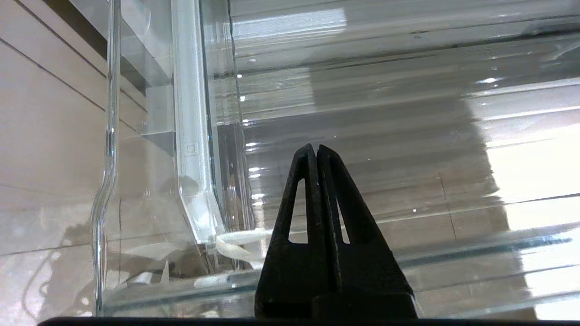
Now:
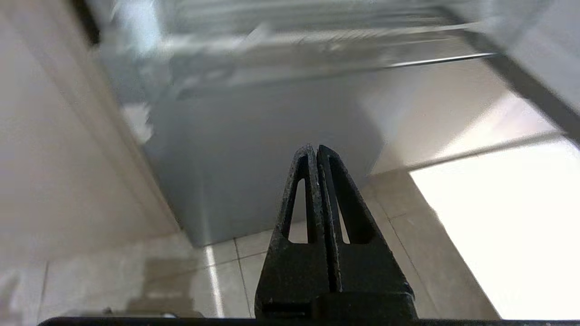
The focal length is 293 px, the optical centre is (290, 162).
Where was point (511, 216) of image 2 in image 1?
out of view
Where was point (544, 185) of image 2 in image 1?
out of view
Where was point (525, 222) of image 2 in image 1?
out of view
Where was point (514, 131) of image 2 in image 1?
out of view
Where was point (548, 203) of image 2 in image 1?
out of view
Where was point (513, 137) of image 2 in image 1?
out of view
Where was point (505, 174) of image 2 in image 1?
out of view
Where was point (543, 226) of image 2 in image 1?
out of view
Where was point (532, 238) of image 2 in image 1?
out of view
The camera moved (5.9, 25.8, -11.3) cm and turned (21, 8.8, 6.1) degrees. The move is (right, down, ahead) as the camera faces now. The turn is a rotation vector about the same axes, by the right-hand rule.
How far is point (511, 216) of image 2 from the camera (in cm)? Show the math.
In image 1: out of view, so can't triangulate
Depth by eye ~ 116.9 cm
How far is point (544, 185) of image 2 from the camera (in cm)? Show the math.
In image 1: out of view, so can't triangulate
Depth by eye ~ 126.6 cm
